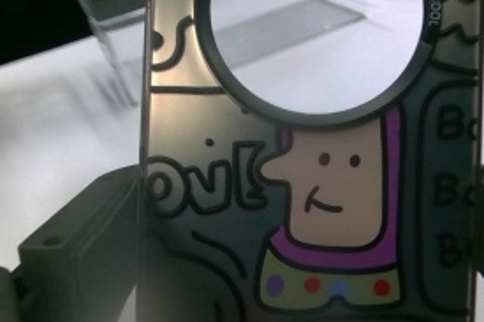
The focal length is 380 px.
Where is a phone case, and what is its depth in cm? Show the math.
Position in the image: (310, 145)
Edges: (142, 157), (480, 163)
Apparent size = sqrt((480 - 142)^2 + (163 - 157)^2) = 338 px
True size: about 6.8 cm
Depth = focal length * true size / apparent size = 380 * 6.8 / 338 = 7.6 cm
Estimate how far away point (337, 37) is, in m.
0.37
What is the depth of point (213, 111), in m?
0.08
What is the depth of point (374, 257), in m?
0.08
